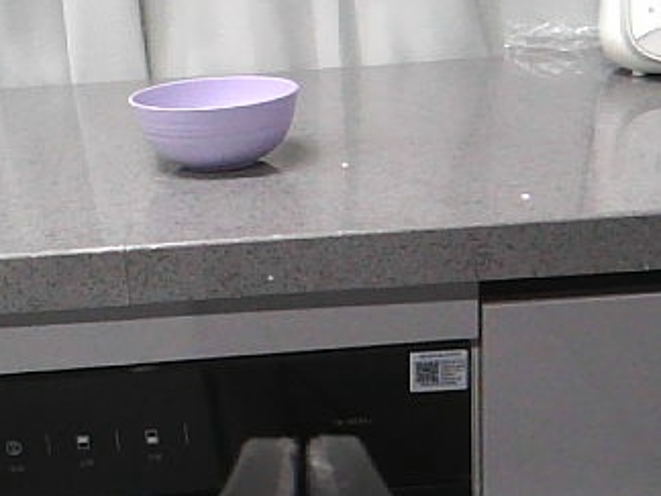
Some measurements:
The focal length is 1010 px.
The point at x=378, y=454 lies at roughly 27.9 in from the camera.
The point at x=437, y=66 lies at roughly 47.5 in from the camera.
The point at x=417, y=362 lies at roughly 27.0 in from the camera.
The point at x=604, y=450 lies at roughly 28.0 in from the camera.
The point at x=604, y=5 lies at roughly 41.4 in from the camera.
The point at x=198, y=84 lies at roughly 33.6 in from the camera.
